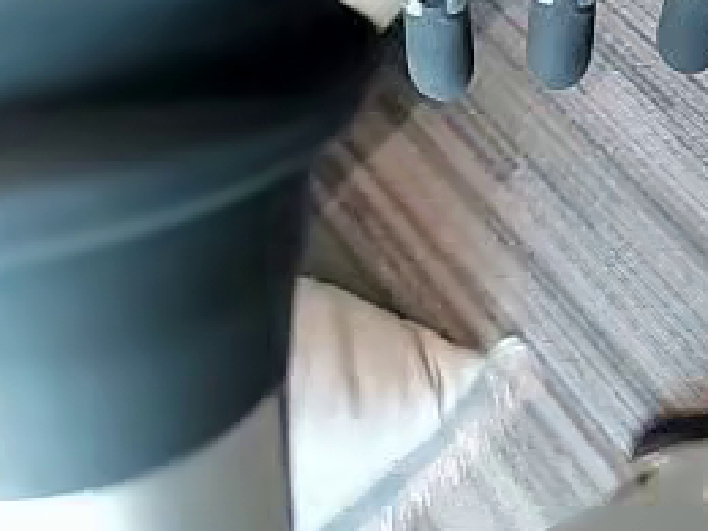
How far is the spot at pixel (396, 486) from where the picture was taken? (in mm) about 727 mm
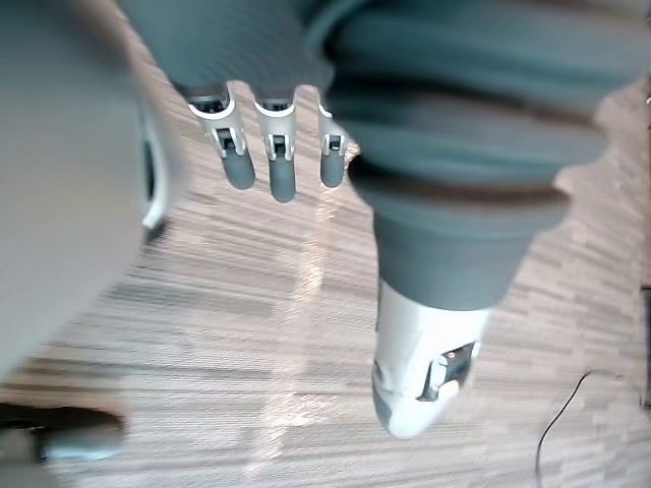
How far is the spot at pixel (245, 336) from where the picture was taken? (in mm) about 600 mm
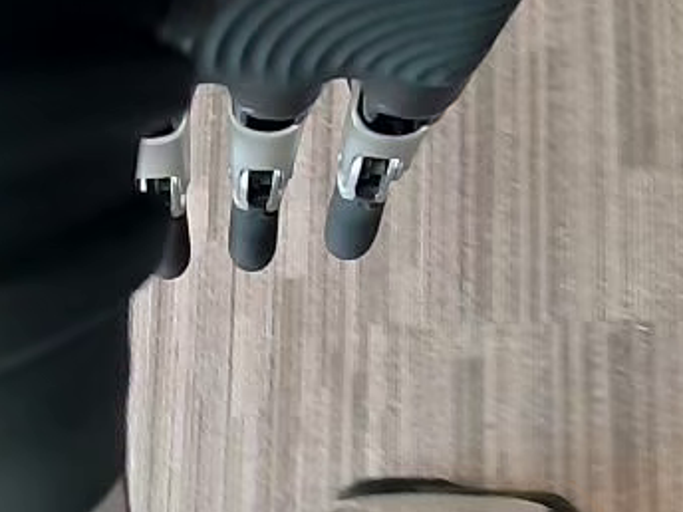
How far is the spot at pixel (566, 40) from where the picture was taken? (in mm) about 605 mm
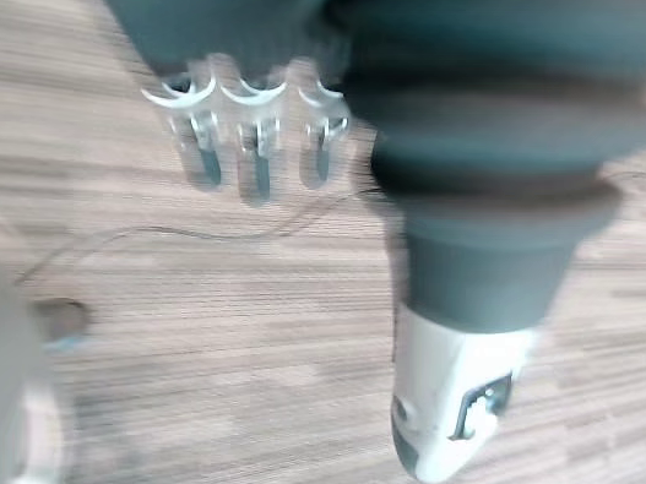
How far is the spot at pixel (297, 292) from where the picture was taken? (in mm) about 630 mm
